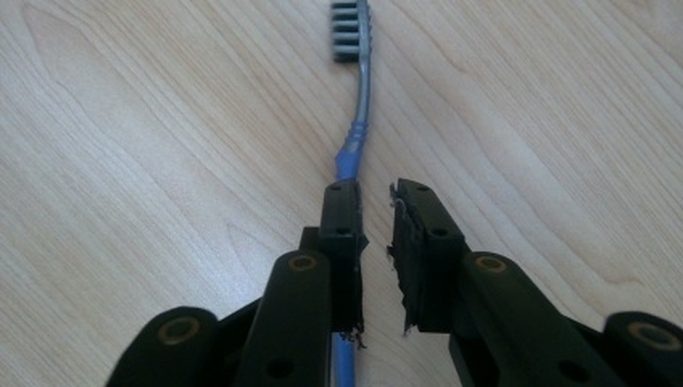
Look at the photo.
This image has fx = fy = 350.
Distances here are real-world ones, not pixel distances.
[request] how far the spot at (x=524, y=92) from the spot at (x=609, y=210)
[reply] 7.2cm
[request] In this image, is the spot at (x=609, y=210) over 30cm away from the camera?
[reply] No
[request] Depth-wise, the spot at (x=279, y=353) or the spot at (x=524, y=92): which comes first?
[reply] The spot at (x=279, y=353)
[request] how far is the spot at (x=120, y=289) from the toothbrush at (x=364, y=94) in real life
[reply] 13.7cm
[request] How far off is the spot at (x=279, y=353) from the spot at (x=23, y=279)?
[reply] 16.0cm
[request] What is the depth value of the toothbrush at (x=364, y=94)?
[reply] 15.3cm
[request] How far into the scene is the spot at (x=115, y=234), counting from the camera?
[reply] 15.1cm
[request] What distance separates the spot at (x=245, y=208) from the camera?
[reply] 15.6cm
